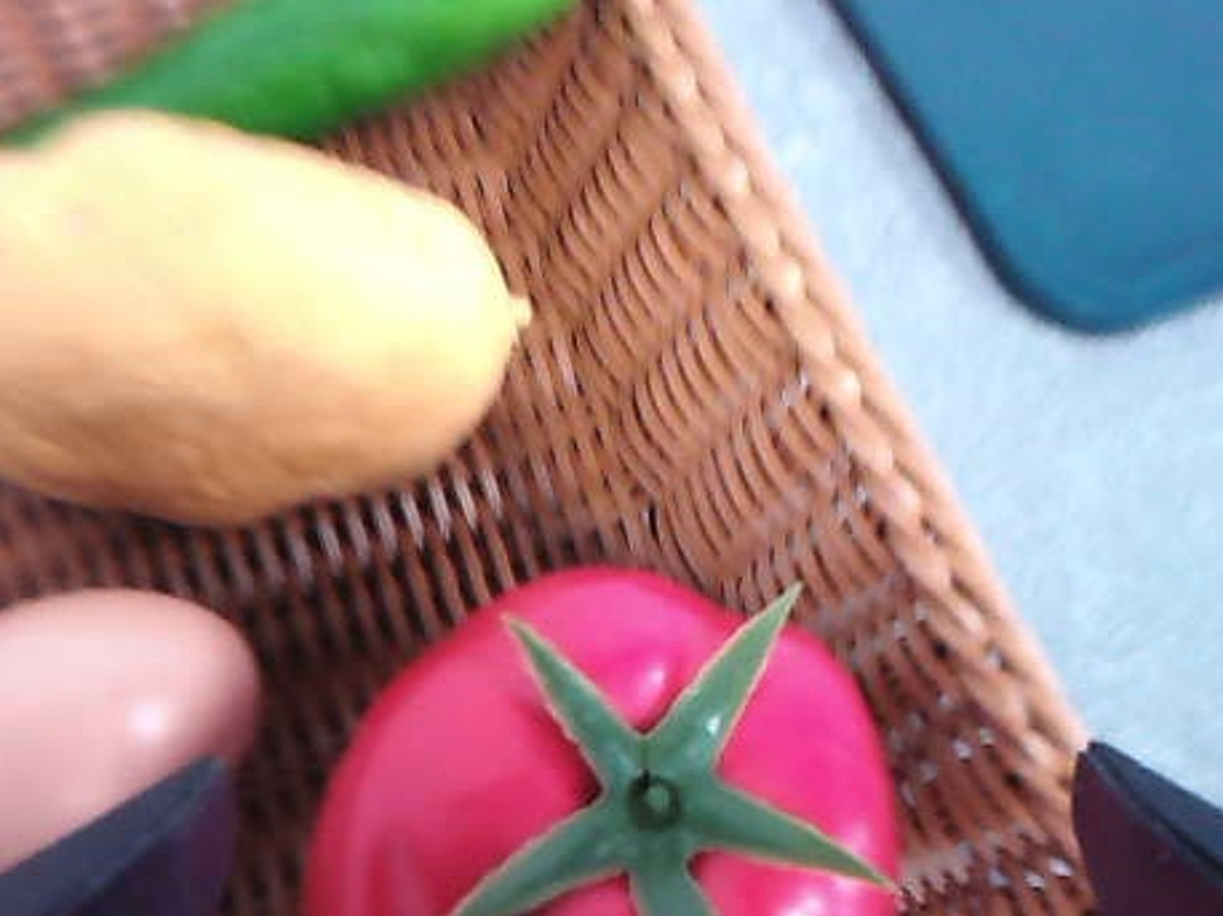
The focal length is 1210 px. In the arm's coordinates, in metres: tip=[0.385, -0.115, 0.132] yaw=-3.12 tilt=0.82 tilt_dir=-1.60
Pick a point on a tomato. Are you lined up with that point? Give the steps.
Tomato: pixel (599, 853)
Where the gripper would land if lowered straight down: (656, 834)
Offset right in the picture ≈ -0.006 m
Offset up in the picture ≈ -0.002 m
Picture right, in the arm's axes = (cos(yaw), sin(yaw)) = (cos(-3.12), sin(-3.12)) = (-1.000, -0.022)
Picture up, in the arm's axes = (-sin(yaw), cos(yaw)) = (0.022, -1.000)
Move = offset right × picture right + offset up × picture up = -0.006 × (-1.000, -0.022) + (-0.002) × (0.022, -1.000) = (0.006, 0.002) m
New position = tip + move = (0.385, -0.115) + (0.006, 0.002) = (0.391, -0.113) m
Length of the move = √(0.006² + 0.002²) = 0.006 m
Lined up (within 0.02 m)? 0.006 < 0.02, so yes
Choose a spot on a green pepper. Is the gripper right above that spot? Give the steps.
Green pepper: pixel (359, 17)
Where the gripper would land if lowered straight down: (656, 834)
Offset right in the picture ≈ -0.053 m
Offset up in the picture ≈ 0.148 m
Picture right, in the arm's axes = (cos(yaw), sin(yaw)) = (cos(-3.12), sin(-3.12)) = (-1.000, -0.022)
Picture up, in the arm's axes = (-sin(yaw), cos(yaw)) = (0.022, -1.000)
Move = offset right × picture right + offset up × picture up = -0.053 × (-1.000, -0.022) + 0.148 × (0.022, -1.000) = (0.056, -0.147) m
New position = tip + move = (0.385, -0.115) + (0.056, -0.147) = (0.441, -0.262) m
Length of the move = √(0.056² + (-0.147)²) = 0.157 m
Lined up (within 0.02 m)? 0.157 ≥ 0.02, so no
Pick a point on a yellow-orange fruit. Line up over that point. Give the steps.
Yellow-orange fruit: pixel (198, 313)
Where the gripper would land if lowered straight down: (656, 834)
Offset right in the picture ≈ -0.068 m
Offset up in the picture ≈ 0.078 m
Picture right, in the arm's axes = (cos(yaw), sin(yaw)) = (cos(-3.12), sin(-3.12)) = (-1.000, -0.022)
Picture up, in the arm's axes = (-sin(yaw), cos(yaw)) = (0.022, -1.000)
Move = offset right × picture right + offset up × picture up = -0.068 × (-1.000, -0.022) + 0.078 × (0.022, -1.000) = (0.070, -0.077) m
New position = tip + move = (0.385, -0.115) + (0.070, -0.077) = (0.455, -0.192) m
Length of the move = √(0.070² + (-0.077)²) = 0.104 m
Lined up before moving (within 0.02 m)? 0.104 ≥ 0.02, so no
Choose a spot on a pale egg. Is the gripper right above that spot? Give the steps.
Pale egg: pixel (33, 735)
Where the gripper would land if lowered straight down: (656, 834)
Offset right in the picture ≈ -0.089 m
Offset up in the picture ≈ 0.019 m
Picture right, in the arm's axes = (cos(yaw), sin(yaw)) = (cos(-3.12), sin(-3.12)) = (-1.000, -0.022)
Picture up, in the arm's axes = (-sin(yaw), cos(yaw)) = (0.022, -1.000)
Move = offset right × picture right + offset up × picture up = -0.089 × (-1.000, -0.022) + 0.019 × (0.022, -1.000) = (0.089, -0.017) m
New position = tip + move = (0.385, -0.115) + (0.089, -0.017) = (0.474, -0.132) m
Length of the move = √(0.089² + (-0.017)²) = 0.091 m
Lined up (within 0.02 m)? 0.091 ≥ 0.02, so no
